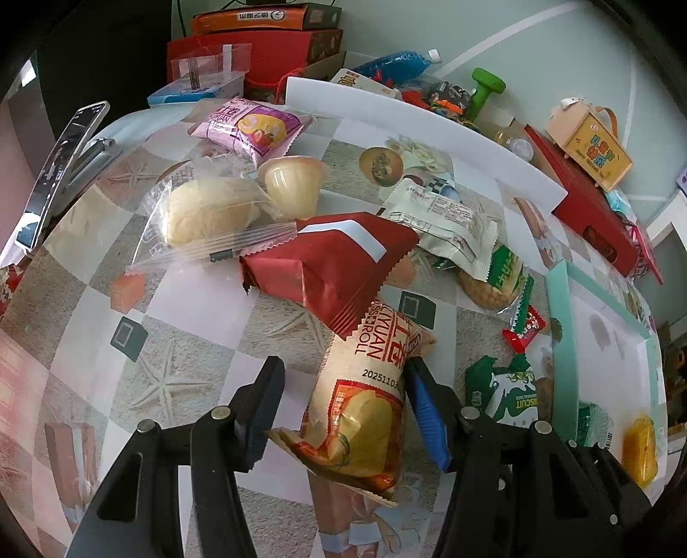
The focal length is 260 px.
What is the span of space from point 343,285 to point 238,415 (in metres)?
0.059

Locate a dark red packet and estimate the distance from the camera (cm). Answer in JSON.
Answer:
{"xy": [335, 266], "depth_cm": 9.8}

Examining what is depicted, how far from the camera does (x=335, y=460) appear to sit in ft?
0.263

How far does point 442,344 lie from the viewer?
0.494ft

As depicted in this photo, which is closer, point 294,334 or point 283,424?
point 283,424

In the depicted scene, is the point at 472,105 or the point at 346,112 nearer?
the point at 346,112

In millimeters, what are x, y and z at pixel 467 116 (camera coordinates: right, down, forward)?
(252, -360, 399)

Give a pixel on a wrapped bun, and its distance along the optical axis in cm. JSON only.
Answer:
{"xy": [206, 215], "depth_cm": 11.0}

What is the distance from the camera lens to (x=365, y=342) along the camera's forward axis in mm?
103

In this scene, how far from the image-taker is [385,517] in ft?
0.320

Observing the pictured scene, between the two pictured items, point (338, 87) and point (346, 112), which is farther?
point (346, 112)

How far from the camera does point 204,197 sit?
109mm

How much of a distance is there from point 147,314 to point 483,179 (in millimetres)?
325

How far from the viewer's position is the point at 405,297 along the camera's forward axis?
0.527 ft

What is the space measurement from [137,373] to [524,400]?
8.40 inches

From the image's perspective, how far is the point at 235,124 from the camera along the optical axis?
16.5 cm

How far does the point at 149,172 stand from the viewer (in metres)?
0.166

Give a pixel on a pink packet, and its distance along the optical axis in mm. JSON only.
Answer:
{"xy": [249, 129], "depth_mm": 164}

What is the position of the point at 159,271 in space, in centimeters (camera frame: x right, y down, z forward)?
(-11.2, -1.5, 13.5)

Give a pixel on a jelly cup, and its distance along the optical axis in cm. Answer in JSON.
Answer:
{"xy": [292, 185], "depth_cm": 14.6}

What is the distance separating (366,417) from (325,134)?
23.6cm
